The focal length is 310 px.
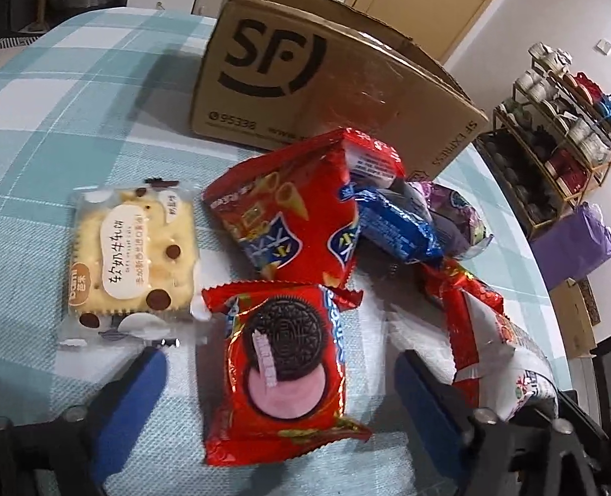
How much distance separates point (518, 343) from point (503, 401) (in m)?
0.039

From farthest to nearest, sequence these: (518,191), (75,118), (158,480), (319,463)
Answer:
(518,191) → (75,118) → (319,463) → (158,480)

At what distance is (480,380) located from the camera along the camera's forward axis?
15.6 cm

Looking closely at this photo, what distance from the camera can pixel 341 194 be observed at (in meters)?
0.154

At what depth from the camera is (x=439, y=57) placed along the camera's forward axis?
2141 millimetres

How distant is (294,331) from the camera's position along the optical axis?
0.129 m

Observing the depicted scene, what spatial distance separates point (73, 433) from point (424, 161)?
0.313 m

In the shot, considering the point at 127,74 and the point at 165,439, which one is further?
the point at 127,74

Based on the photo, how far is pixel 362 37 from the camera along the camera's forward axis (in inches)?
6.87

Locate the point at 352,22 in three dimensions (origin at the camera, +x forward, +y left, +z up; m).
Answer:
(0.300, -0.063, 0.276)

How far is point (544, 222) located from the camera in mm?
1452

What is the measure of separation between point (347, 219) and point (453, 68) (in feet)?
9.493

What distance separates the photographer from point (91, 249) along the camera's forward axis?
0.129 m

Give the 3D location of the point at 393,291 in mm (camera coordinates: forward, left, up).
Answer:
(232, -68, -33)

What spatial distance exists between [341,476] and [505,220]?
490mm

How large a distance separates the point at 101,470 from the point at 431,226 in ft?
0.758

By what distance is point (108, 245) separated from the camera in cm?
13.4

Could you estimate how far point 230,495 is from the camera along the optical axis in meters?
0.112

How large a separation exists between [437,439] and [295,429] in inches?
2.44

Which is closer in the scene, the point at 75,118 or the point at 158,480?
the point at 158,480

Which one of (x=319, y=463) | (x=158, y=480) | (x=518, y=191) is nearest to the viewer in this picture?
(x=158, y=480)

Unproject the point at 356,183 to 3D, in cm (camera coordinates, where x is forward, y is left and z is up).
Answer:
(21.4, -3.6, 4.6)

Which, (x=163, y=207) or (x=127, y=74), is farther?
(x=127, y=74)
